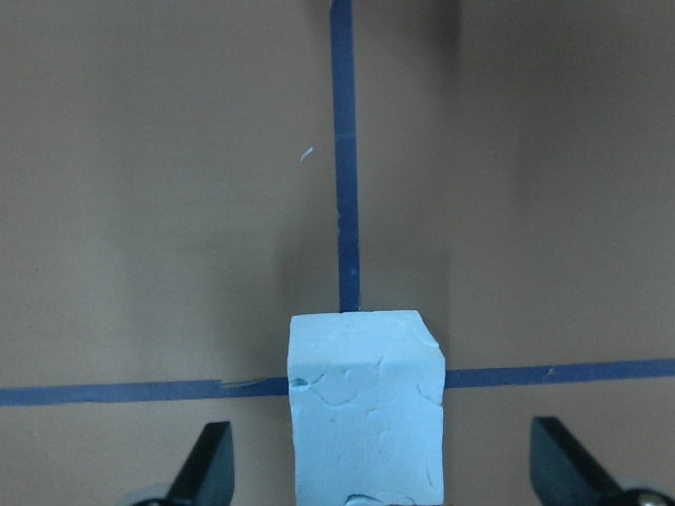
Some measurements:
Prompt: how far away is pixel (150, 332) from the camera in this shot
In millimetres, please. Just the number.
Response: 237

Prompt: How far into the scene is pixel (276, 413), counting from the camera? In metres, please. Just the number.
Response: 0.247

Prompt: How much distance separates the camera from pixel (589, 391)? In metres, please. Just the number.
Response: 0.251

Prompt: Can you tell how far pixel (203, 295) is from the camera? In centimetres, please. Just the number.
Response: 23.5

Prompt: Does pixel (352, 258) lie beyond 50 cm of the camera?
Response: no

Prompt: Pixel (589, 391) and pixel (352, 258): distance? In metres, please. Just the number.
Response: 0.141

